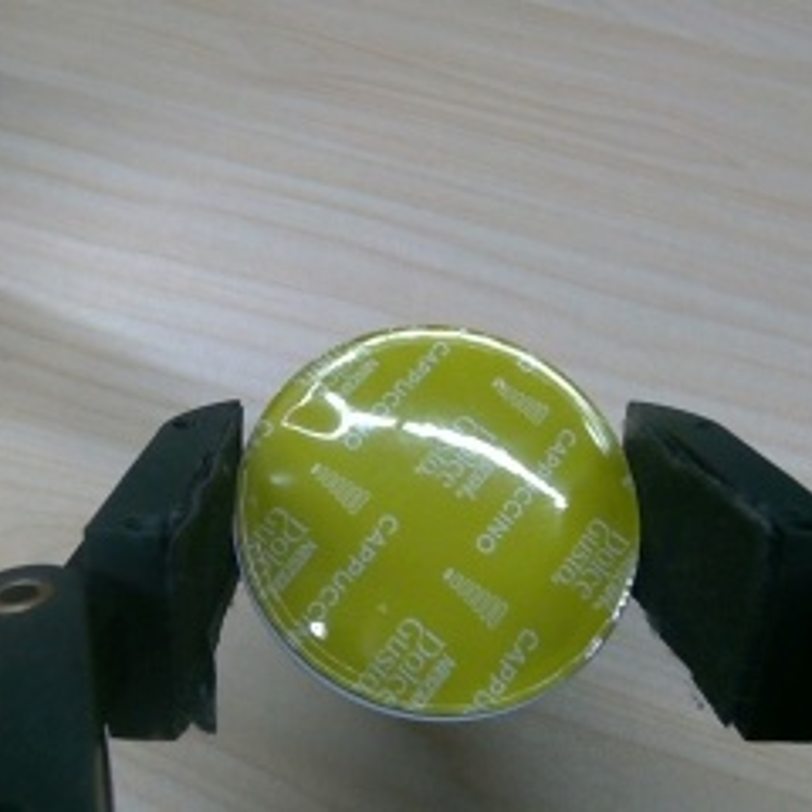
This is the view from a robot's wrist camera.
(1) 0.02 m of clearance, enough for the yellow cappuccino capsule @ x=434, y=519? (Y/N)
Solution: N
